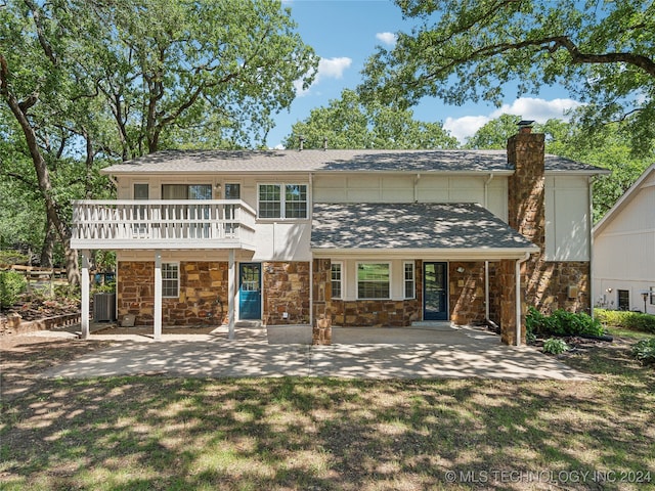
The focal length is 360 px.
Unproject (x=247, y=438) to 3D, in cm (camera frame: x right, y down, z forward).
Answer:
(-99, 237, 445)

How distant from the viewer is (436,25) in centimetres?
1133

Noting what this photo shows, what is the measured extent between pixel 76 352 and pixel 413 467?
26.7 ft

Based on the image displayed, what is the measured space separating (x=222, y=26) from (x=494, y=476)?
59.6ft

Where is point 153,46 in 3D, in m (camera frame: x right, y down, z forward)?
(-7.41, -8.45, 15.37)

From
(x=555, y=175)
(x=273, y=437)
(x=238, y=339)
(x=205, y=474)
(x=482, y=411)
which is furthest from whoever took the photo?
(x=555, y=175)

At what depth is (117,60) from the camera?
15.2 m

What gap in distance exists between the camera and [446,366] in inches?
297

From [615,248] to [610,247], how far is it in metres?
0.35

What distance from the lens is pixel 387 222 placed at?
10.6 meters

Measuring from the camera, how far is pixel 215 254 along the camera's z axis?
11562 millimetres

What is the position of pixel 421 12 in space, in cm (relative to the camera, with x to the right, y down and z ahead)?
(279, -693, 1077)

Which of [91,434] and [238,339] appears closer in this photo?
[91,434]

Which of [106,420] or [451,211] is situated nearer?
[106,420]

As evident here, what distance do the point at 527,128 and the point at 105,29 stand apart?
14.2 metres

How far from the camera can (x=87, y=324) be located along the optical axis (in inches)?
392

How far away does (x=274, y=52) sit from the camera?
16.2 metres

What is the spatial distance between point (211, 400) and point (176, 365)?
7.40 feet

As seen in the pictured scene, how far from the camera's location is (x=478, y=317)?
1205cm

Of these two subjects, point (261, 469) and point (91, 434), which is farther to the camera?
point (91, 434)

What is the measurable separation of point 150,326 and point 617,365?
12.5 m

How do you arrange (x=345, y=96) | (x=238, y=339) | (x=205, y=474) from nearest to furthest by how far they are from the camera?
(x=205, y=474) → (x=238, y=339) → (x=345, y=96)

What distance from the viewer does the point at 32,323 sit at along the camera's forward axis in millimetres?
10602
